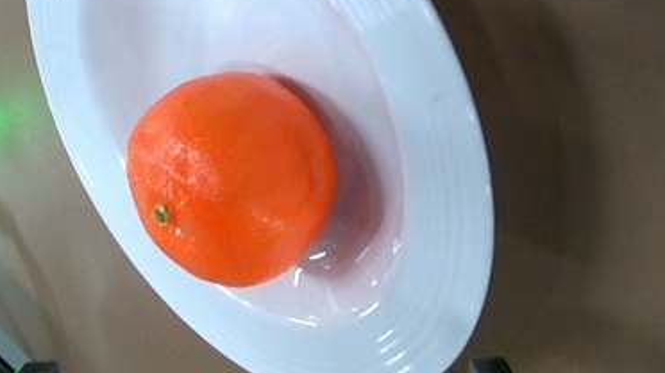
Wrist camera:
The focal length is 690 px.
(1) The orange less wide than 17cm?
Solution: yep
(2) which one closer to camera, the pale plate or the orange?
Solution: the pale plate
